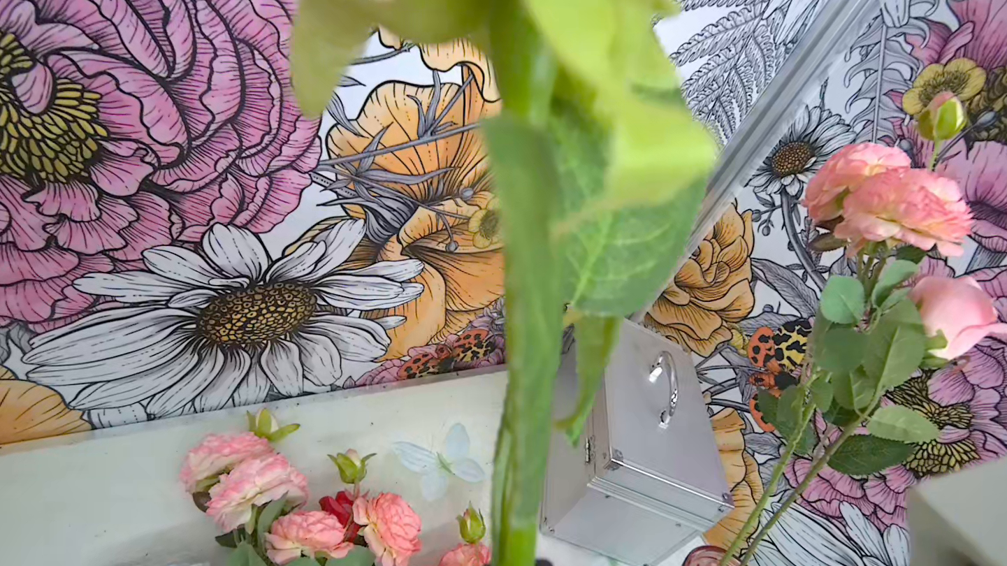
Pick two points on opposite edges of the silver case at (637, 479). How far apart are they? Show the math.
True size ~ 24.6 cm
Endpoints: (593, 551), (697, 383)
Size in pixels = sqrt((697 - 593)**2 + (551 - 383)**2) = 198 px
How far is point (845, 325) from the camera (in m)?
0.34
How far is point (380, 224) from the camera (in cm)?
46.0
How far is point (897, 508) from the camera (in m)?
0.55
